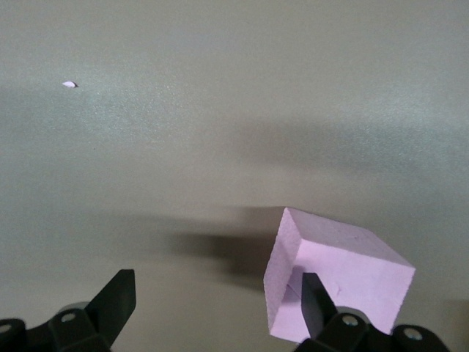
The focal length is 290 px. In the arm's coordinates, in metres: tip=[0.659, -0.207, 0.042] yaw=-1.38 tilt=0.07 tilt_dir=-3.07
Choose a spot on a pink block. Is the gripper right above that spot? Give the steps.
Pink block: at (365, 276)
Going straight down, the gripper lands at: (223, 252)
Error right in the picture ~ 0.079 m
Error up in the picture ~ 0.011 m (as if seen from straight overhead; perspective puts the point's pixel below the landing spot)
Picture right, in the arm's axes = (cos(yaw), sin(yaw)) = (cos(-1.38), sin(-1.38)) = (0.190, -0.982)
Picture up, in the arm's axes = (-sin(yaw), cos(yaw)) = (0.982, 0.190)
Move = error right * picture right + error up * picture up = 0.079 * (0.190, -0.982) + 0.011 * (0.982, 0.190) = (0.026, -0.075) m
Target = tip + move = (0.659, -0.207) + (0.026, -0.075) = (0.685, -0.282) m
Distance to move = sqrt(0.026**2 + (-0.075)**2) = 0.079 m
Lined up (within 0.02 m)? 0.079 >= 0.02, so no
